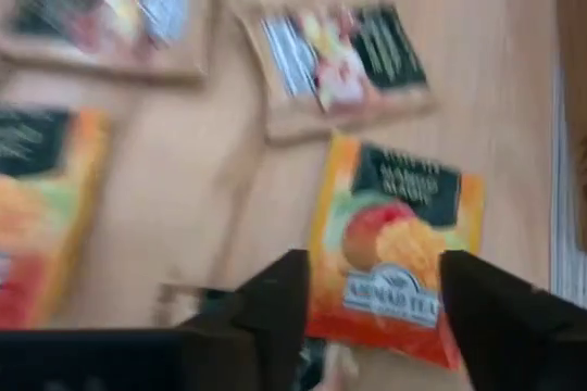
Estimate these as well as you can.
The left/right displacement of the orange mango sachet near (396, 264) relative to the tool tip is 9 millimeters right.
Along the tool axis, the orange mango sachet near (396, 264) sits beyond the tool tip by 12 millimeters.
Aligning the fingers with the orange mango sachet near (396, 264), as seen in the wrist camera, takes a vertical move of 10 millimeters down.
